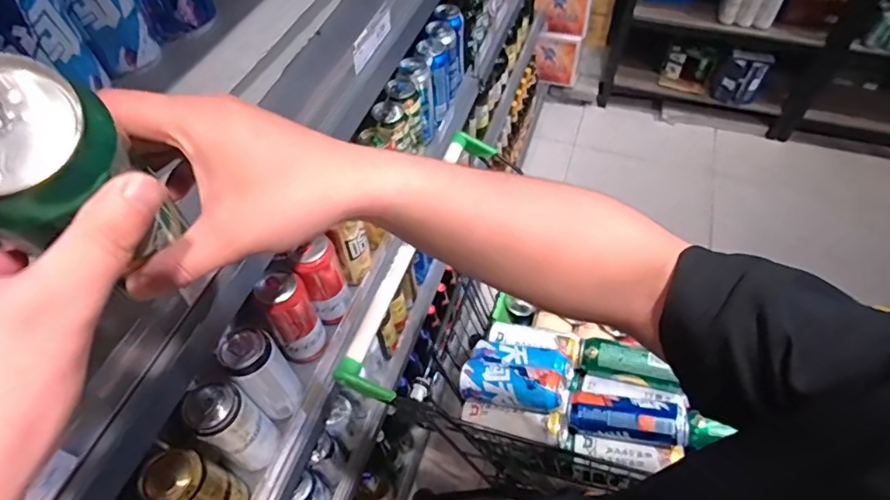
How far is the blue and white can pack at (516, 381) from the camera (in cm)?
83.6
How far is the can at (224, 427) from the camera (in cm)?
62.0
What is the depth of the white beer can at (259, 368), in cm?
65.3
